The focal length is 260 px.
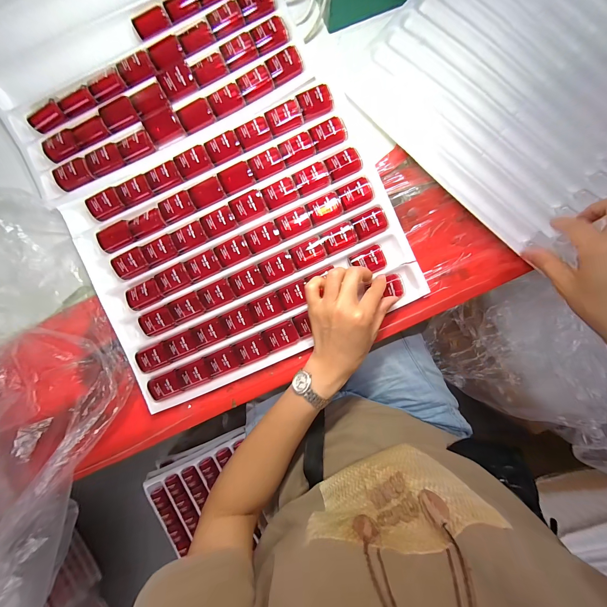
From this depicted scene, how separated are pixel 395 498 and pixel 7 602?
419 mm

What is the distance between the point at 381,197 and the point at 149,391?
388mm

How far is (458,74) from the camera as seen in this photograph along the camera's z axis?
0.32m

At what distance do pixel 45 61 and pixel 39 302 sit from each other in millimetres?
329

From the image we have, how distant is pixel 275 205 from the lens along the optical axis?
1.065 ft

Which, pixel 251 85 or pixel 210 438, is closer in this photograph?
pixel 251 85

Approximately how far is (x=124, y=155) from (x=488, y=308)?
29.62 inches

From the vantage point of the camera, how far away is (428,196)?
0.33 meters

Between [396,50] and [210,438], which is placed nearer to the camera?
[396,50]

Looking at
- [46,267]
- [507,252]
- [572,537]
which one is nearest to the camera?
[507,252]

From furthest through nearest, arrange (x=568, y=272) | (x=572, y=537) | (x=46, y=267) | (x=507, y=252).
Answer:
(x=572, y=537) > (x=46, y=267) > (x=507, y=252) > (x=568, y=272)

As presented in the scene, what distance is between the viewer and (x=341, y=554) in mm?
191

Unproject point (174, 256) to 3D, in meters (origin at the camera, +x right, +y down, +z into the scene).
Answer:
(-0.165, -0.060, 0.328)

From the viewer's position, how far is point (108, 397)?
0.34 metres

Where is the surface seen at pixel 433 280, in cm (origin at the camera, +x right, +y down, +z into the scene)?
(17.2, -3.0, 33.9)

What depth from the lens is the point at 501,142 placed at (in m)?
0.31

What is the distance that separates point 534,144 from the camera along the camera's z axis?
0.31m

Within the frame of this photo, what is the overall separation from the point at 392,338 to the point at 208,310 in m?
0.27

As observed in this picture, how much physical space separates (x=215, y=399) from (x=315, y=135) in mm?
365

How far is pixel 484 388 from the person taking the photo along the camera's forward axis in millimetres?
656

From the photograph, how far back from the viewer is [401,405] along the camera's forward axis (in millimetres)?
381

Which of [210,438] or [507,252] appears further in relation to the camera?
[210,438]

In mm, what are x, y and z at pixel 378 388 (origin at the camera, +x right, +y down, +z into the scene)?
(115, 130, 391)
